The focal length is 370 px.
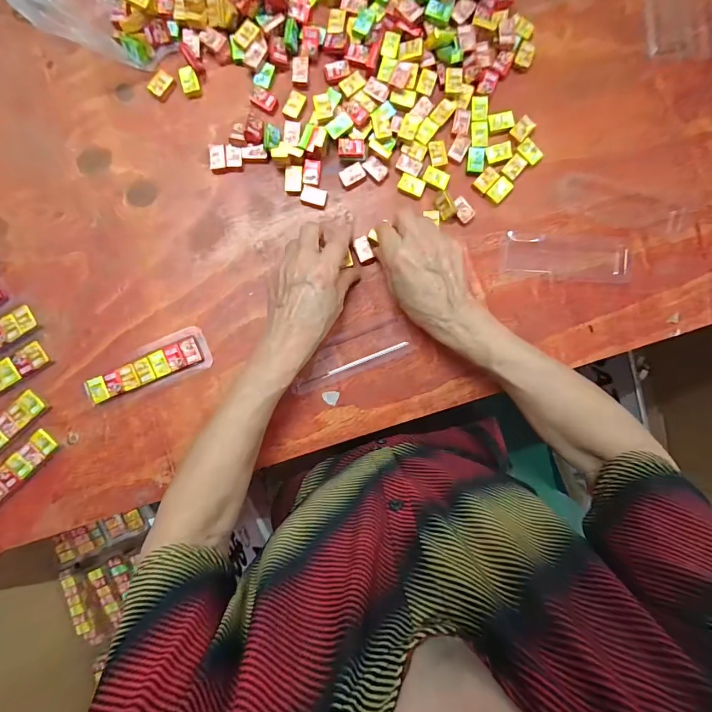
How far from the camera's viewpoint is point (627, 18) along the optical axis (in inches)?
15.67

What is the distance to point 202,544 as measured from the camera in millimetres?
312

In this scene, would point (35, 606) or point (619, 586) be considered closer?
point (619, 586)

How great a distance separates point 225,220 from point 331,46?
20.7 cm

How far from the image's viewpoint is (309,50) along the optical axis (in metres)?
0.384

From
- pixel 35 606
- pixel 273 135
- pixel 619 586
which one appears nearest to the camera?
pixel 619 586

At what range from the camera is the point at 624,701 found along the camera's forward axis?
0.541 feet

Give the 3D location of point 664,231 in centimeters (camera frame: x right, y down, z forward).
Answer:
(32.8, -13.2, 39.8)

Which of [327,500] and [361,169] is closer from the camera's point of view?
[327,500]

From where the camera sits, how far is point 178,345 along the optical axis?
387 millimetres

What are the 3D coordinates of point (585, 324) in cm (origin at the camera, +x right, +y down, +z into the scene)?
(24.6, -3.4, 40.2)

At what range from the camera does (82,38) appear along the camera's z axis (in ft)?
1.136

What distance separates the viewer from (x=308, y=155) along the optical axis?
38.1cm

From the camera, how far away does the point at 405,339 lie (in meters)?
0.397

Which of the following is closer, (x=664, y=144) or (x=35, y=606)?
(x=664, y=144)

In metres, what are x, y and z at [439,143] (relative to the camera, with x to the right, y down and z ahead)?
(0.086, -0.218, 0.386)

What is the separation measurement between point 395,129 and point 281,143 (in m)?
0.117

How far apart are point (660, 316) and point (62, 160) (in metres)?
0.651

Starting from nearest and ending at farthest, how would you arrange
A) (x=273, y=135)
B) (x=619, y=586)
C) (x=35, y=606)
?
(x=619, y=586)
(x=273, y=135)
(x=35, y=606)

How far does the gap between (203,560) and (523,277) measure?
39.5 cm

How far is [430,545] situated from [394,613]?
51 mm

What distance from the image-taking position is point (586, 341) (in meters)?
0.401

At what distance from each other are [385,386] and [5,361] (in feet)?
1.286
